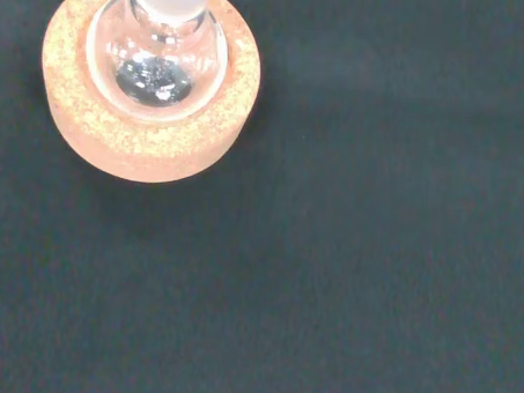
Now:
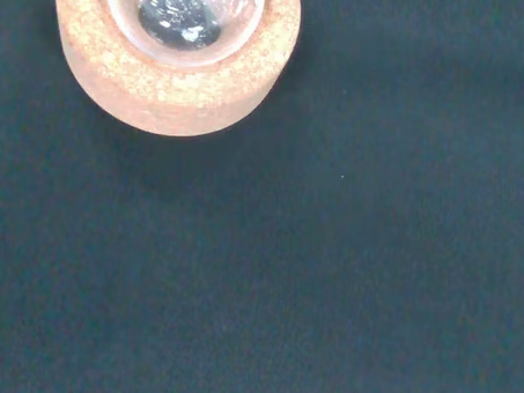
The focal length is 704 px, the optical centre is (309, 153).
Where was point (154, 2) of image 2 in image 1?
[129, 67]
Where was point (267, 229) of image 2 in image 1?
[237, 263]
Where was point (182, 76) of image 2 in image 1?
[155, 131]
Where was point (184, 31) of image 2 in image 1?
[157, 91]
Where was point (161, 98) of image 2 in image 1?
[137, 151]
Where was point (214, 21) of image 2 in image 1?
[183, 80]
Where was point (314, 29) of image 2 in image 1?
[275, 82]
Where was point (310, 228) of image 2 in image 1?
[275, 260]
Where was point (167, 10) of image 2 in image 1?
[141, 74]
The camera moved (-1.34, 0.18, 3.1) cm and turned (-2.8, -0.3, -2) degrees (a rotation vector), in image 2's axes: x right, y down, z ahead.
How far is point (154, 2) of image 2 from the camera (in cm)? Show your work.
In image 1: (129, 67)
Lens distortion: small
Without the rotation = (129, 67) rotated by (2.8, 0.3, 2) degrees = (135, 26)
Shift in y = 26 - 2 = 24 px
Pixels from centre = 26 - 153 = -127 px
Depth = (focal length * move down - pixels from centre * move ahead) / shift = (704 * 0.18 - (-127) * 3.1) / 24 = (126.72 - (-393.7)) / 24 = 520.42 / 24 = 21.7 cm
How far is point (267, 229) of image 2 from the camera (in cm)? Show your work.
In image 1: (237, 263)
Lens distortion: small
Without the rotation = (237, 263) rotated by (2.8, 0.3, 2) degrees = (238, 225)
Shift in x = 238 - 267 = -29 px
Pixels from centre = 238 - 309 = -71 px
Depth = (focal length * move right - pixels from centre * move ahead) / shift = (704 * (-1.34) - (-71) * 3.1) / (-29) = (-943.36 - (-220.1)) / (-29) = -723.26 / (-29) = 24.9 cm
